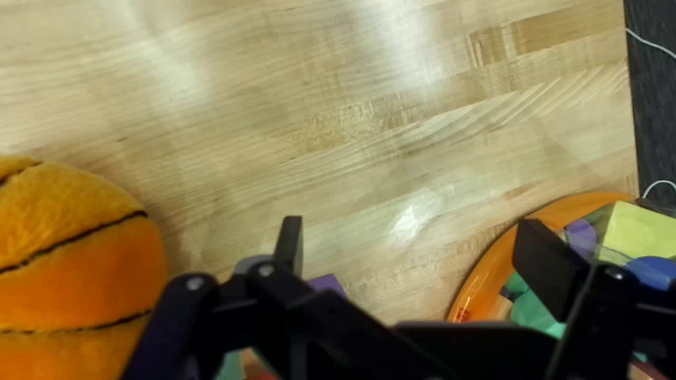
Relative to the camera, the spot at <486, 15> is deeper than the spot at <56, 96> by 6.6 cm.
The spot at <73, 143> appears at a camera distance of 24.0 cm.
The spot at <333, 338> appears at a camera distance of 8.2 cm.
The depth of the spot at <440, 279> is 32.8 cm.
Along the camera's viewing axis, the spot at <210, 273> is 27.5 cm out.
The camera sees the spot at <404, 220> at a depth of 31.0 cm.
